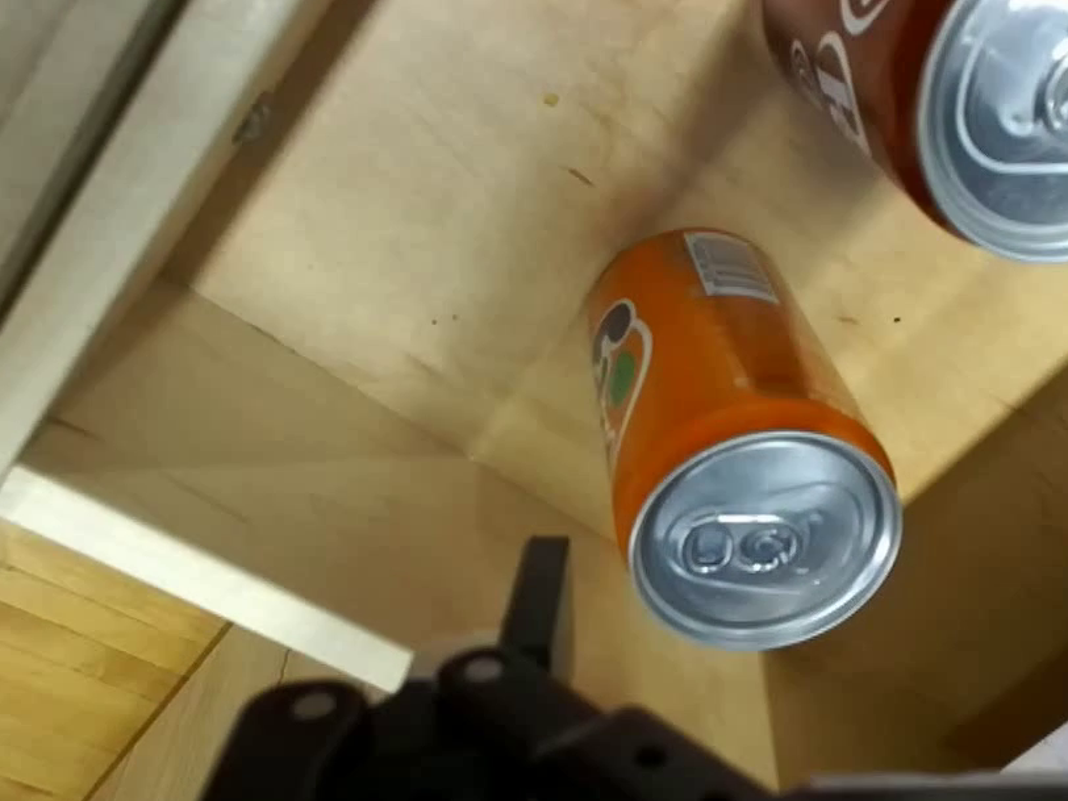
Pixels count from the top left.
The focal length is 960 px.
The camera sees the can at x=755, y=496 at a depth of 17.9 centimeters.
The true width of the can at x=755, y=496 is 5.0 centimeters.
